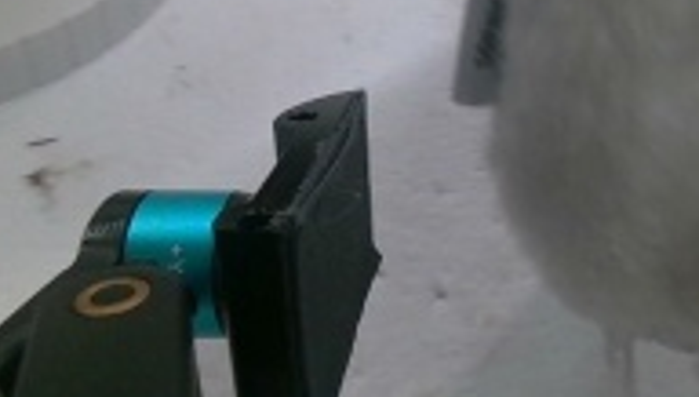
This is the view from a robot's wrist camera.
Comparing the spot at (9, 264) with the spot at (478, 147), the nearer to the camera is the spot at (9, 264).
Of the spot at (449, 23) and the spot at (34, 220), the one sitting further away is the spot at (449, 23).
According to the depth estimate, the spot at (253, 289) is 7.7 cm from the camera.
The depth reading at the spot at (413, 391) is 15.9 cm.
